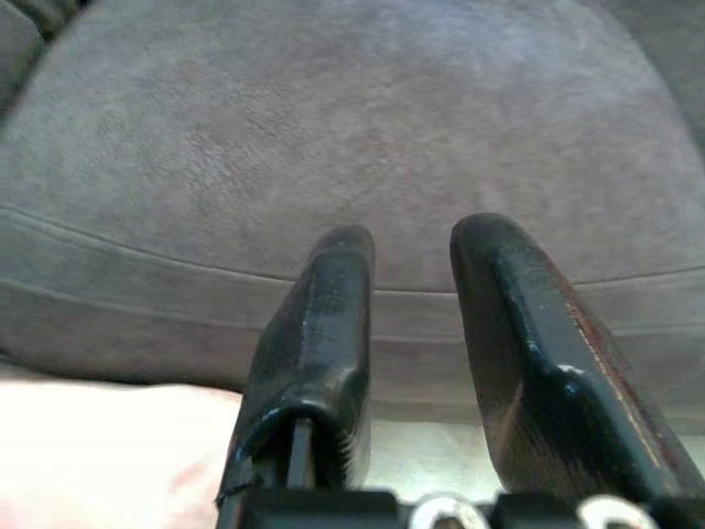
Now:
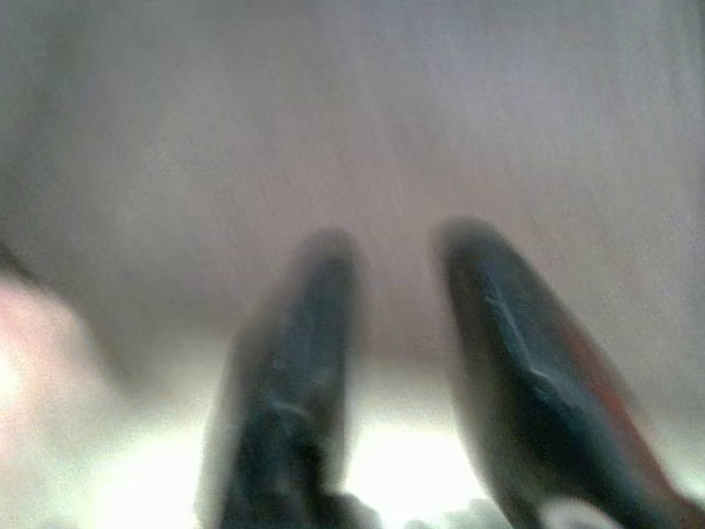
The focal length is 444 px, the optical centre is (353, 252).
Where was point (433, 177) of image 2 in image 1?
[403, 181]
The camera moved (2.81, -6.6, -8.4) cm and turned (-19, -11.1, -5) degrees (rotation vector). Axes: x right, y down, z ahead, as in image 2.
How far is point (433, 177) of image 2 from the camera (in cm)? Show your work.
In image 1: (403, 181)
Lens distortion: small
With the camera's turn undone = (403, 181) rotated by (19, 11.1, 5) degrees = (520, 17)
Parallax in y = 17 − 177 = -160 px
Pixels from centre = 17 − 252 = -235 px
Depth = (focal length × move down − pixels from centre × move ahead) / parallax = (444 × (-6.6) − (-235) × (-8.4)) / (-160) = (-2930.4 − 1974) / (-160) = -4904.4 / (-160) = 30.7 cm
